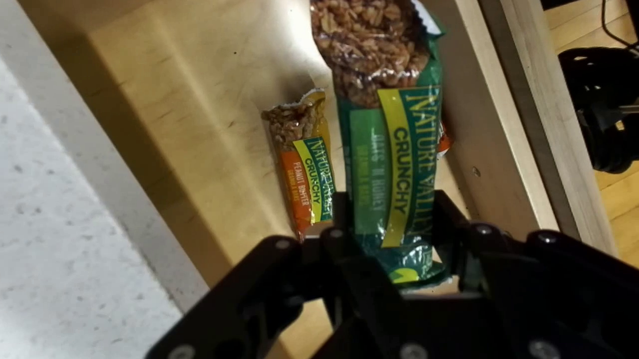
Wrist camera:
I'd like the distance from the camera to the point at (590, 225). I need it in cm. 22
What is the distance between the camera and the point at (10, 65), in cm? 13
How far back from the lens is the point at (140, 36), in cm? 27
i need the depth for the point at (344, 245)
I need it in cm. 12
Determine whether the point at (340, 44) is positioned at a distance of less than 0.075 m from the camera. no
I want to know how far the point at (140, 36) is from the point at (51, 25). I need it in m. 0.06
